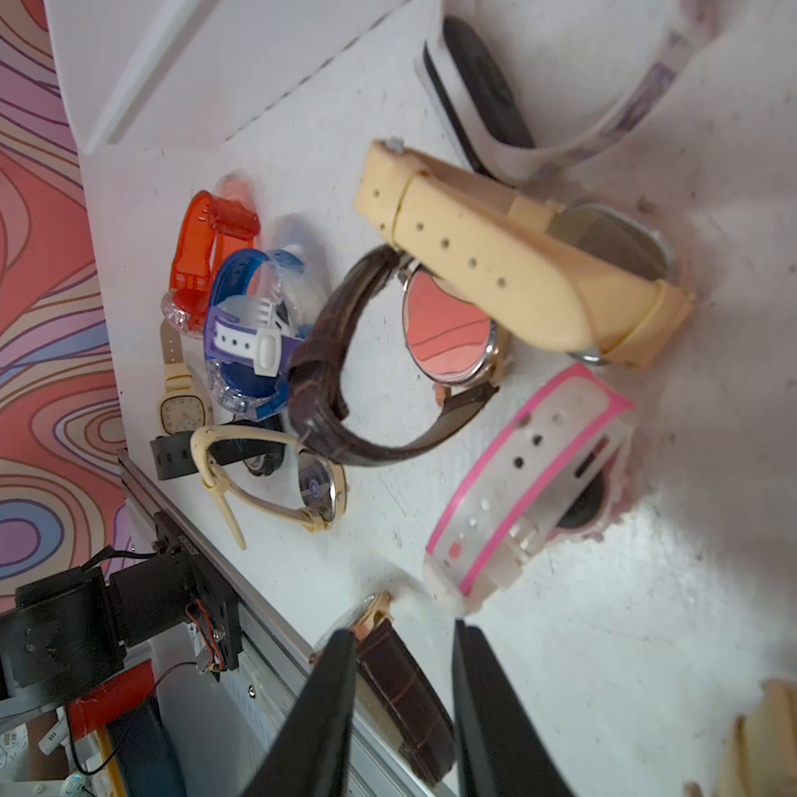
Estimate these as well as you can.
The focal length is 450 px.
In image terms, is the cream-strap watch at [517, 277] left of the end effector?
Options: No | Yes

No

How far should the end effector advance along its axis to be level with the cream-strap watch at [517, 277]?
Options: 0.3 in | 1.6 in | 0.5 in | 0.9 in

0.9 in

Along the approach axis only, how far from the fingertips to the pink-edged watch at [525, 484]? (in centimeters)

1.7 cm

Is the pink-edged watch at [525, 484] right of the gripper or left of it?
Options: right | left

right

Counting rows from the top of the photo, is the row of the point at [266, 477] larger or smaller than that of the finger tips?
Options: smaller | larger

smaller

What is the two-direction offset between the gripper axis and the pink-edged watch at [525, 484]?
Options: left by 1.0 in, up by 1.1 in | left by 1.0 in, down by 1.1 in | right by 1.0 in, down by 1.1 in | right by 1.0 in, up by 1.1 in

right by 1.0 in, up by 1.1 in

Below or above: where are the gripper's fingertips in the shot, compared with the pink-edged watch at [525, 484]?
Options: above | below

below

